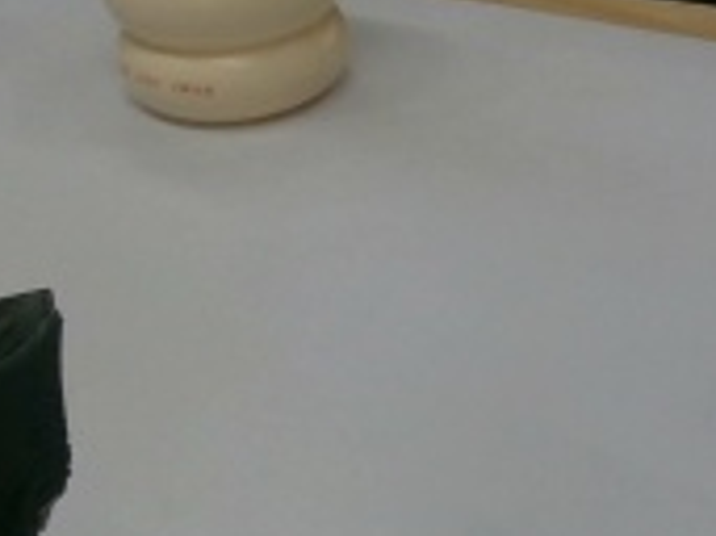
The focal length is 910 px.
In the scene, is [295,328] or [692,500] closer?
[692,500]

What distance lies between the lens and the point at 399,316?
0.906 feet

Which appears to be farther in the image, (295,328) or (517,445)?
(295,328)

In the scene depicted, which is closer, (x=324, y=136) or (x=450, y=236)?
(x=450, y=236)

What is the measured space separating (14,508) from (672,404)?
19.6 centimetres

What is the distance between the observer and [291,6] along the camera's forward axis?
0.36 metres

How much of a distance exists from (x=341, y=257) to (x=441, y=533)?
115mm

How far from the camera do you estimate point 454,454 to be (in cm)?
23.0

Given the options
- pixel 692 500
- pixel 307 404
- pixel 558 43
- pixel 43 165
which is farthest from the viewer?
pixel 558 43

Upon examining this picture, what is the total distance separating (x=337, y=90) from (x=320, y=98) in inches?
0.44

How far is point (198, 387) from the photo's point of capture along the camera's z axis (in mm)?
255

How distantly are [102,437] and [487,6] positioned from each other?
0.33 m

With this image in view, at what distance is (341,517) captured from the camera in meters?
0.22

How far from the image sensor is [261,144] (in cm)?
36.9

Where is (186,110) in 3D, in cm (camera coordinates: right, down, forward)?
(-7.0, -6.4, 37.6)

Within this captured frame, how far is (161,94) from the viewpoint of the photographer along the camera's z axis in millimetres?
376

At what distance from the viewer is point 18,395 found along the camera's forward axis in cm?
8.1

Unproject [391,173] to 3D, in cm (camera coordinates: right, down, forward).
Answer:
(1.3, -3.5, 34.4)

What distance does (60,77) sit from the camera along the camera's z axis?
43.4 centimetres

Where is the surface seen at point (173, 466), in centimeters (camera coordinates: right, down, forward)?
(-4.7, 5.1, 23.1)

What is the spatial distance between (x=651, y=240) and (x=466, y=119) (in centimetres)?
10.6

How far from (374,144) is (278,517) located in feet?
0.61

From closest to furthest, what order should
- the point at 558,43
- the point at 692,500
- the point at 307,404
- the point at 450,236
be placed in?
the point at 692,500 < the point at 307,404 < the point at 450,236 < the point at 558,43
